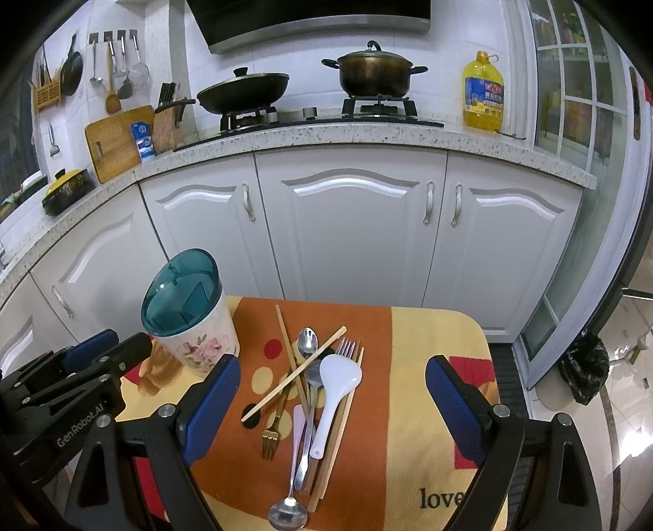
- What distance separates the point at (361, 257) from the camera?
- 67.4 cm
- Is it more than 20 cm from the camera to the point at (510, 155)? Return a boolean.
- true
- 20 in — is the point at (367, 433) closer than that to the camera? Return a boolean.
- true
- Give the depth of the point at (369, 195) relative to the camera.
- 55.2 cm
